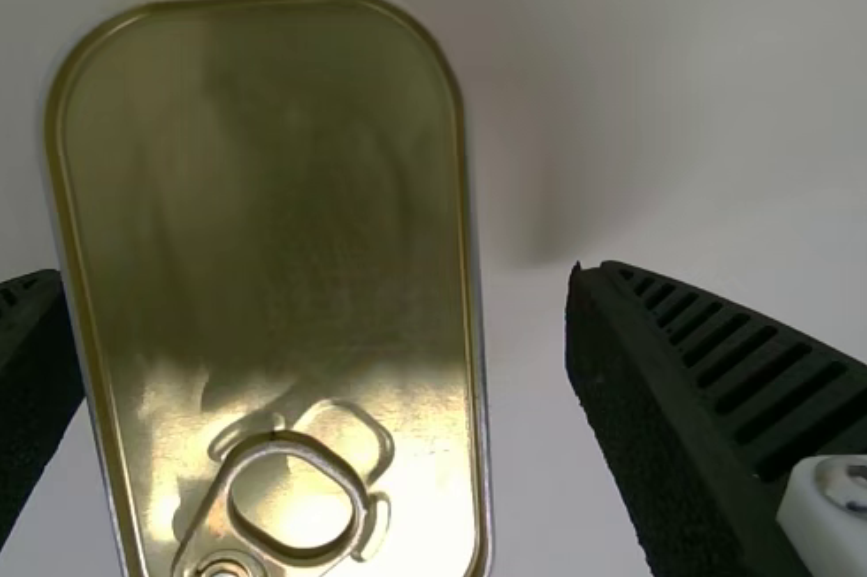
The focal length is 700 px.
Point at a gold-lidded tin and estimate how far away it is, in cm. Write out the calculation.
Position in the image: (255, 204)
Edges: (78, 346), (477, 308)
Apparent span = √((477 - 78)² + (346 - 308)²) = 401 px
Physical span ≈ 5.6 cm
Distance from the camera = focal length · physical span / apparent span = 700 · 5.6 / 401 = 9.8 cm
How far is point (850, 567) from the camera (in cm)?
5.5
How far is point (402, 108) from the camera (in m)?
0.09
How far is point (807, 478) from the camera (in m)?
0.06
